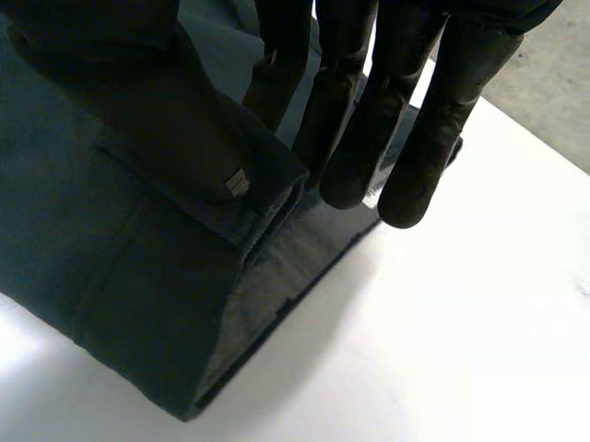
Input: Please estimate how far the surface at x=26, y=416 lies from the surface at x=497, y=354. No need to be exact. Spell it out.
Output: Twenty-one centimetres.
Input: the surface at x=497, y=354 further from lens than the surface at x=202, y=390
Reply YES or NO.
Output: YES.
Input: How far are the surface at x=402, y=321 and the surface at x=202, y=390 from each other? No need to be exact. Spell it out.
Output: Ten centimetres.
Input: depth from camera for the surface at x=26, y=416
No need to be exact. Spell it out.
Output: Ten centimetres.
Input: Quick one: depth of the surface at x=402, y=321? No need to be exact. Spell it out.
Output: Eighteen centimetres.
Input: Report the point-to-point distance between the surface at x=405, y=298 and the surface at x=342, y=264. No need to be exact. Spell it out.
Output: Four centimetres.
Input: Work out how far the surface at x=321, y=257 is from the camera's viewpoint. No need to be exact. Spell it out.
Output: Nineteen centimetres.
